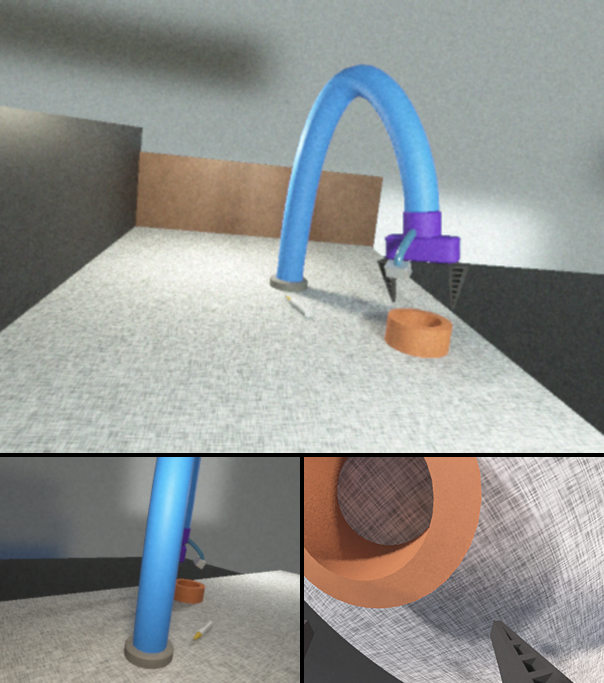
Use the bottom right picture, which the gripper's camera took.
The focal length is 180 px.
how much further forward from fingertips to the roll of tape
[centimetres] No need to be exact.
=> 3 cm
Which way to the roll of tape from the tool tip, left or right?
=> left
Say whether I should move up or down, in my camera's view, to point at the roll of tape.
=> up
